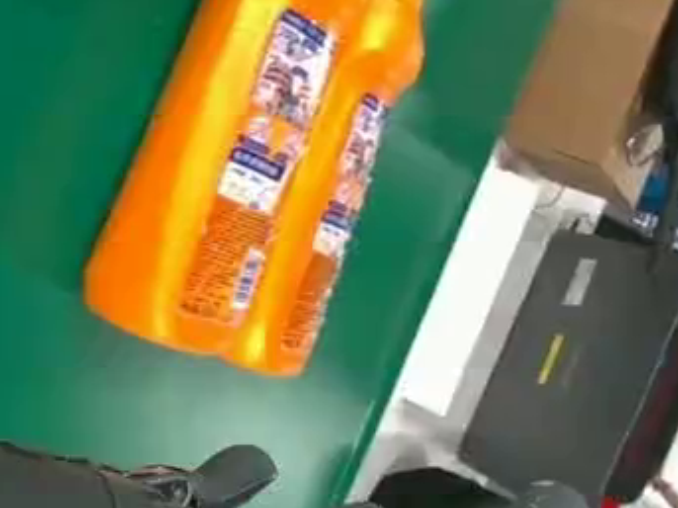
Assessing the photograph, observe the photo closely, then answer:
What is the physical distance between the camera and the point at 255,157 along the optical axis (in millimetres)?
432

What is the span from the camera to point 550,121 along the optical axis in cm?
84.6

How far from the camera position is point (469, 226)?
870 mm

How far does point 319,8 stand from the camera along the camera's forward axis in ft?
1.44

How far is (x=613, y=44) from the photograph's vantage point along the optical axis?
2.685 feet

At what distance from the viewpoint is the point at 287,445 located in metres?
0.72

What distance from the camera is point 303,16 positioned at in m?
0.43

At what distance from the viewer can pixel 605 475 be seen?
962 millimetres

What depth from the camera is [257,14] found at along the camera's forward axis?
42.5 centimetres
